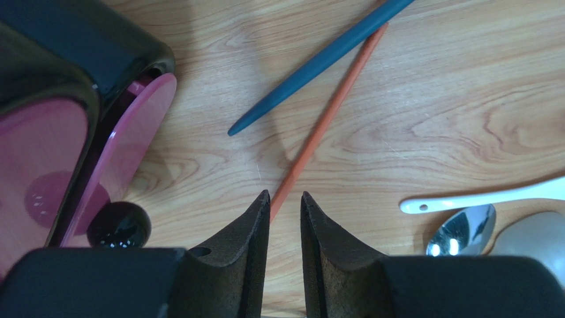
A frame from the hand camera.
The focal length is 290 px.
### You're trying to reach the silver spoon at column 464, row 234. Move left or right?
right

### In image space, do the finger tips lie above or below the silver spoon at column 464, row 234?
above

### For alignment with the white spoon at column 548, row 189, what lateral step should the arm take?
15.3 cm to the right

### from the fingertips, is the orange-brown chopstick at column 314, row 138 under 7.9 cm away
yes

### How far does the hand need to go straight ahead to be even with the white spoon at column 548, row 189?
1.4 cm

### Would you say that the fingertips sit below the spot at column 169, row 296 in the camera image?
no

